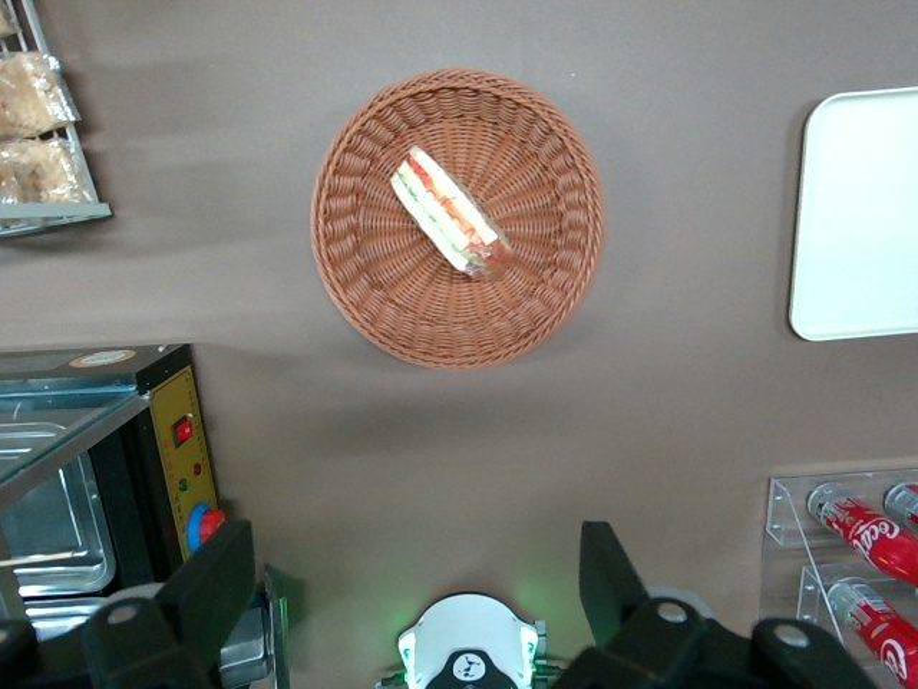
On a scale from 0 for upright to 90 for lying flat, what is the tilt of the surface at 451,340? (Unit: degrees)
43 deg
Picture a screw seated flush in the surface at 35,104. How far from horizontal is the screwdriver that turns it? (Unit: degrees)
79 deg
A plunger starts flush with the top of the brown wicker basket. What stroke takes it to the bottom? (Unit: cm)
5 centimeters
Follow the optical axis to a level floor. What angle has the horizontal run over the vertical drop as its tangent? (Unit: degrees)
15 deg
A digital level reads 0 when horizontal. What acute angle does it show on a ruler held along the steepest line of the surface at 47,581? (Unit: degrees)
23 deg
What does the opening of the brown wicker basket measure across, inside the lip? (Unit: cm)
27 centimeters
